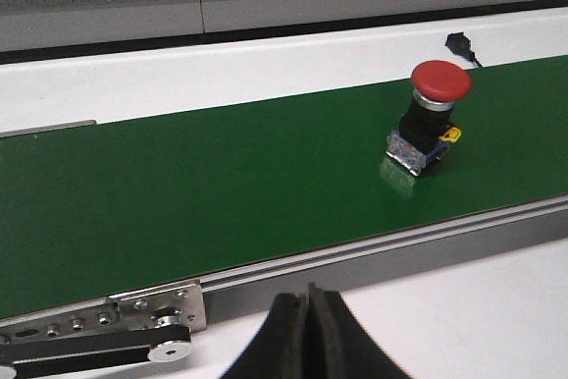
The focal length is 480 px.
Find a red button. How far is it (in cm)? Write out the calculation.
Pixel: (439, 81)
Endpoints: (413, 81), (470, 81)
Size in pixels = 470 − 413 = 57 px
Physical size ≈ 3.5 cm
Depth = focal length × physical size ÷ size in pixels = 480 × 3.5 ÷ 57 = 29.5 cm
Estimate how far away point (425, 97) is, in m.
0.30
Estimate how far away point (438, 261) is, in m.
0.39
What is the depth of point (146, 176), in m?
0.34
